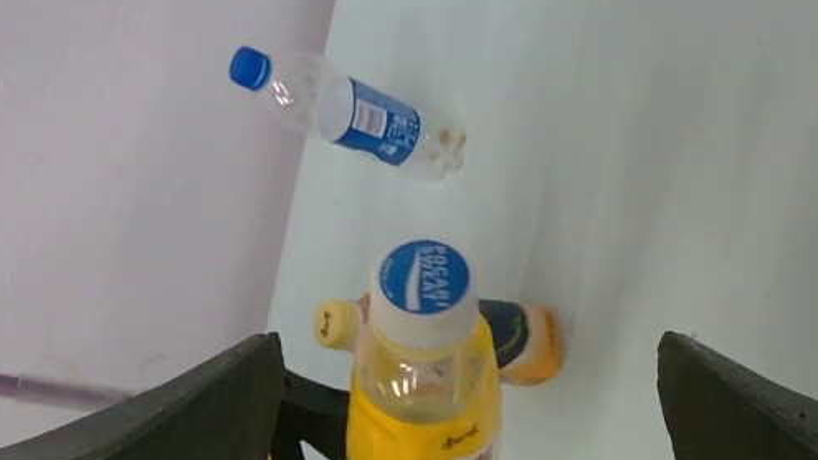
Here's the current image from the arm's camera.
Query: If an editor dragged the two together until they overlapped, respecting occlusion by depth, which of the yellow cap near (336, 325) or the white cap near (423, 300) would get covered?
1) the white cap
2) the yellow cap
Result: 2
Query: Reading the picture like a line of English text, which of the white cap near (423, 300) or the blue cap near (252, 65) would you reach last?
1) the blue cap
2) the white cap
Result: 2
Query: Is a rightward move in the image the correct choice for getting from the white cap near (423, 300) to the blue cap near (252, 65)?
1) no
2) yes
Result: 1
